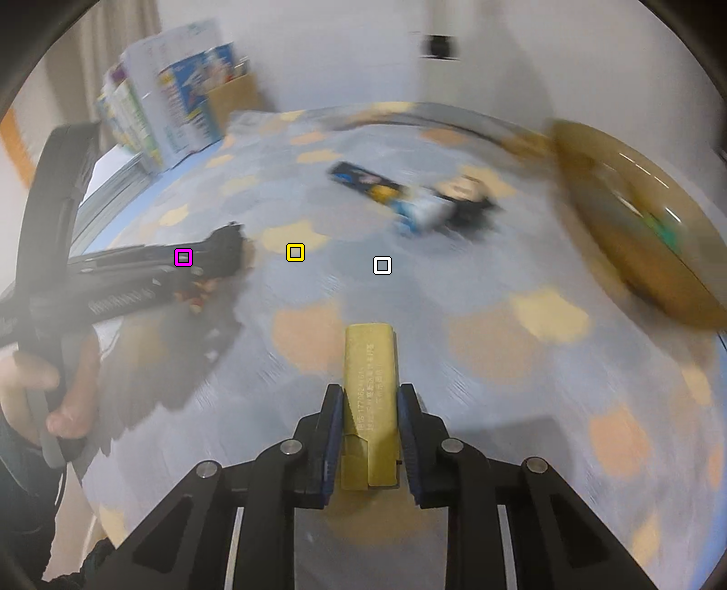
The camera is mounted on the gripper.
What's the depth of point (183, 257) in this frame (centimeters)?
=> ~13.5 cm
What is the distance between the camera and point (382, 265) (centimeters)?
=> ~17.7 cm
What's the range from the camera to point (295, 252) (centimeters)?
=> ~19.1 cm
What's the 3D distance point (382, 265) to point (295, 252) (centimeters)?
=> ~6.4 cm
